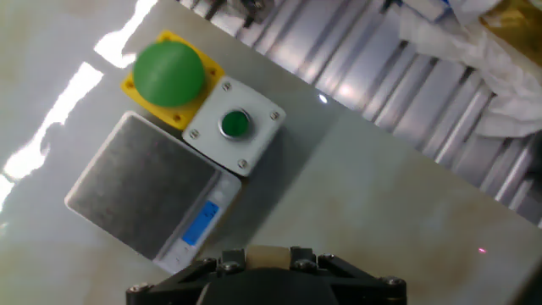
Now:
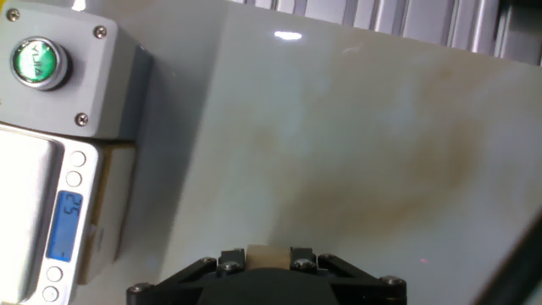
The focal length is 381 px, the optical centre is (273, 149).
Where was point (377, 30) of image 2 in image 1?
[437, 161]
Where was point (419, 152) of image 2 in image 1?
[436, 255]
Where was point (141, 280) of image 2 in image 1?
hidden
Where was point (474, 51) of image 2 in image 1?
[497, 199]
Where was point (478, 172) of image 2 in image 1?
[470, 284]
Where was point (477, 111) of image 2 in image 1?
[484, 242]
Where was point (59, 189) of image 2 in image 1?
[207, 199]
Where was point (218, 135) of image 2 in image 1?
[304, 192]
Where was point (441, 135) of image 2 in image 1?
[454, 249]
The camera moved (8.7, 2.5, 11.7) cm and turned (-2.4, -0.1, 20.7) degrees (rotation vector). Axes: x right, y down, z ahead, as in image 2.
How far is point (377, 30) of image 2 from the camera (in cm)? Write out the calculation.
In image 1: (437, 161)
Lens distortion: small
With the camera's turn undone = (437, 161) rotated by (2.4, 0.1, -20.7) degrees = (429, 86)
Shift in y = 86 - 30 = 56 px
Pixels from centre = 86 - 149 = -63 px
Depth = (focal length × move down - pixels from centre × move ahead) / shift = (381 × 2.5 - (-63) × 11.7) / 56 = (952.5 - (-737.1)) / 56 = 1689.6 / 56 = 30.2 cm
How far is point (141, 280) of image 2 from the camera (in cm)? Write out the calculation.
In image 1: hidden, so can't triangulate
Depth ≈ 28.9 cm
